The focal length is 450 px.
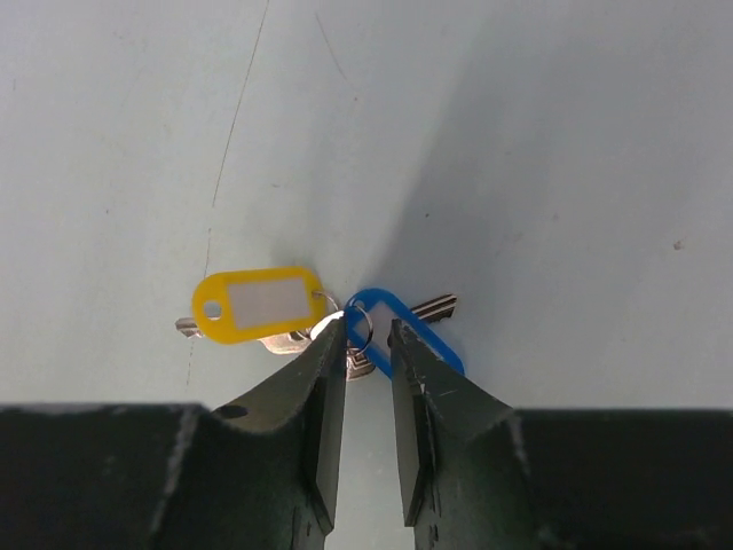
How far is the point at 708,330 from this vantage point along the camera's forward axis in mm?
139

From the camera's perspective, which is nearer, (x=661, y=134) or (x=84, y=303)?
(x=661, y=134)

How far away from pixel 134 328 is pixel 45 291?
0.050 meters

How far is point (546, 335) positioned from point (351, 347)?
0.067 meters

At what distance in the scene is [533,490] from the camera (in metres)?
0.031

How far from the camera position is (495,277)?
6.03 inches

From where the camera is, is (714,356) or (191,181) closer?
(714,356)

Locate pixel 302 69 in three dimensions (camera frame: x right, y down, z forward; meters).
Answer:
(-0.025, -0.077, 0.164)

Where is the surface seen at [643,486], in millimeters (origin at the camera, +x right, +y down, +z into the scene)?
(19, 14, 31)

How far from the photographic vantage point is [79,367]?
0.198 metres

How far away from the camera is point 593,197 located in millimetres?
144

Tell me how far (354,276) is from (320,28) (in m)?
0.091

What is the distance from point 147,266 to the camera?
0.609ft

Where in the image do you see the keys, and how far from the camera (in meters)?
[293, 343], 0.167 meters

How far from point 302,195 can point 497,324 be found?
0.277 feet

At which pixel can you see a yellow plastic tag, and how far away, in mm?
(258, 305), 149 mm

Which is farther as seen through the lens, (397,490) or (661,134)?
(397,490)

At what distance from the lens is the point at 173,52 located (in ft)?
0.578

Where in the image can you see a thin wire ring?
[371, 331]

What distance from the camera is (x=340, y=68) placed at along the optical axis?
161 millimetres
